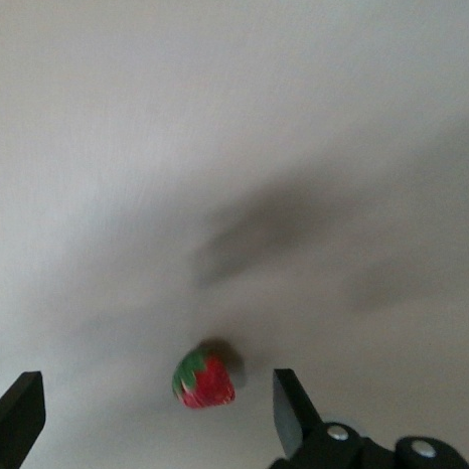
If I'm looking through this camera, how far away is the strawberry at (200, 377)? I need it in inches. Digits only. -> 8.8
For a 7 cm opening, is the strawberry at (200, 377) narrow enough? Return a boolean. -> True
